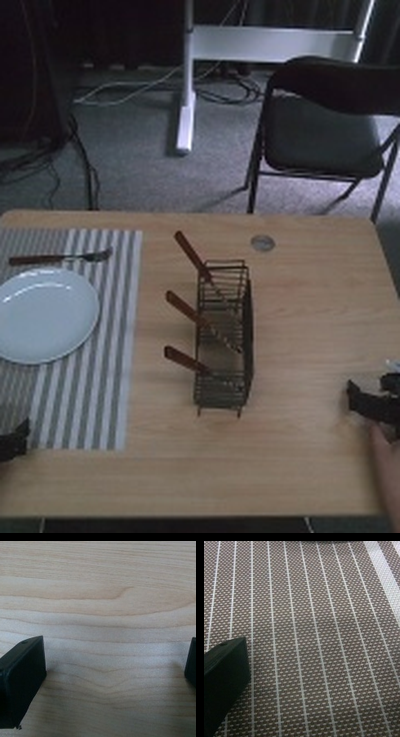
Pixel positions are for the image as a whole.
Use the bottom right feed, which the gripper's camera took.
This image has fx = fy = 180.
Q: Depth reading at the striped placemat @ <317, 623>?
a. 5 cm
b. 1 cm
c. 11 cm
d. 2 cm
A: c
Q: I need to know which is nearer the camera, the surface at <268, 723> or the surface at <209, 622>.
a. the surface at <209, 622>
b. the surface at <268, 723>
A: b
Q: The surface at <237, 571> further away than the surface at <348, 644>?
a. No
b. Yes
A: b
